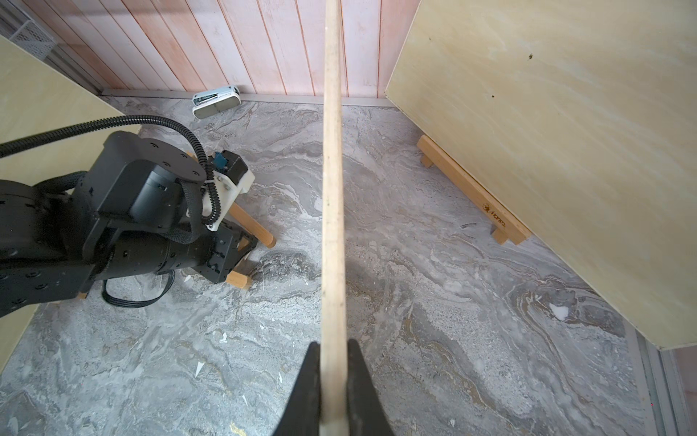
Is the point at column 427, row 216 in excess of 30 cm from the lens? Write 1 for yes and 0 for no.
1
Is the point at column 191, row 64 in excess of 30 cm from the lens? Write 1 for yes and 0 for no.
1
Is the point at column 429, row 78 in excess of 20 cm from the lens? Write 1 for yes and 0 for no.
1
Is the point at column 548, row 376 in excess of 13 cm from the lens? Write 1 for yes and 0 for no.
1
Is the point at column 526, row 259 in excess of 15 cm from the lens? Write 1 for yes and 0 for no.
1
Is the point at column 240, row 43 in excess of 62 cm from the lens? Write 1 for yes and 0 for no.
0
